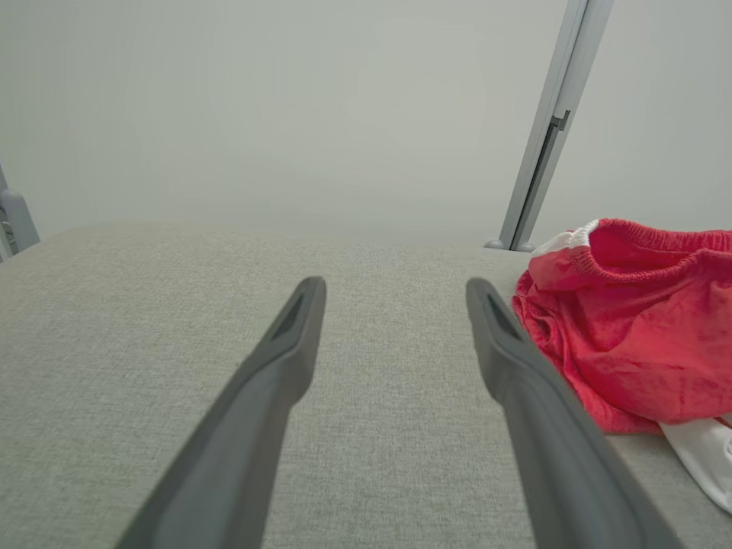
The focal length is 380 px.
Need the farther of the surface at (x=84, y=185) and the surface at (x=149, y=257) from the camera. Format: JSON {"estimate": "surface at (x=84, y=185)"}
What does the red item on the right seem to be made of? It seems to be made of soft fabric.
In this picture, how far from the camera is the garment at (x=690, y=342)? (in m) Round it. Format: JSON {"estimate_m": 0.20}
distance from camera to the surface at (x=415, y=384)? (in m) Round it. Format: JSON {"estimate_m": 0.25}
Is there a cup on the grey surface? No, there is no cup on the grey surface.
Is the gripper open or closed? It is open.
